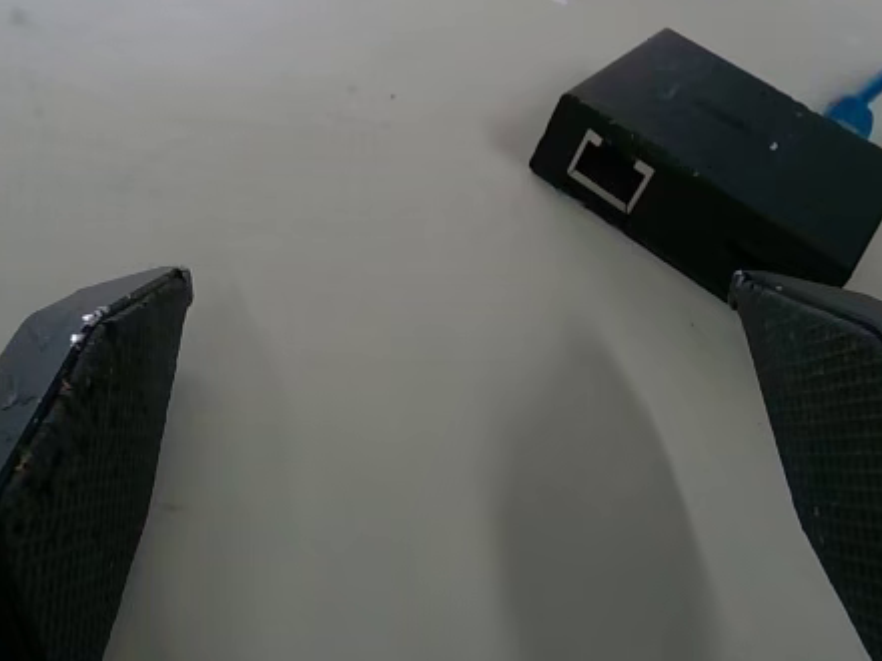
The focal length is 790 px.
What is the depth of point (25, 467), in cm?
6.0
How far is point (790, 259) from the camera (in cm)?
13.0
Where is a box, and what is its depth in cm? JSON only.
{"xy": [718, 165], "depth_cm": 13.6}
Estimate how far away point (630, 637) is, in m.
0.095
